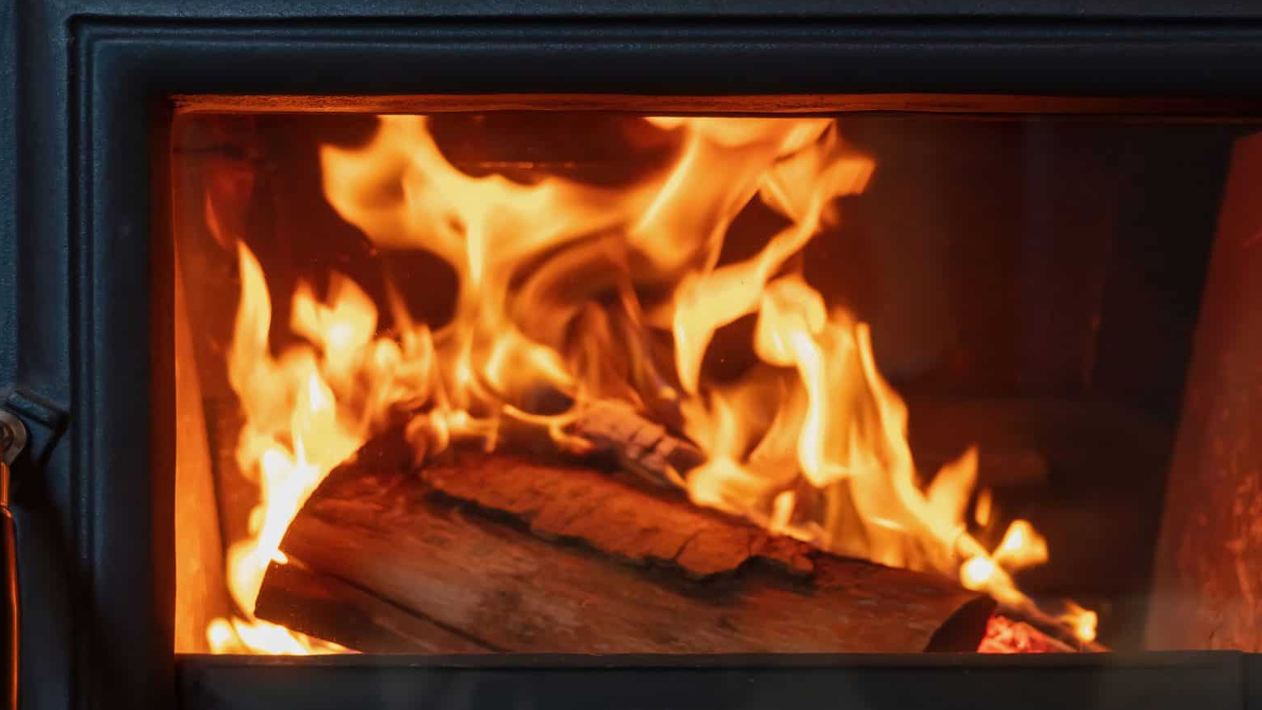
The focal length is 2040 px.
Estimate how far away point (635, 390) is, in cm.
83.1
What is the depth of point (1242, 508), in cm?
80.9
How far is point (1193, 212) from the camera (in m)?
0.80
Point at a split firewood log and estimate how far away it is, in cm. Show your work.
Pixel: (578, 569)
Opposite edges: (288, 539), (988, 614)
Span in the image = sqrt((988 - 288)**2 + (614 - 539)**2) = 704 px
True span ~ 28.3 cm
Distance = focal length * true span / span in the image = 2040 * 28.3 / 704 = 82.0 cm
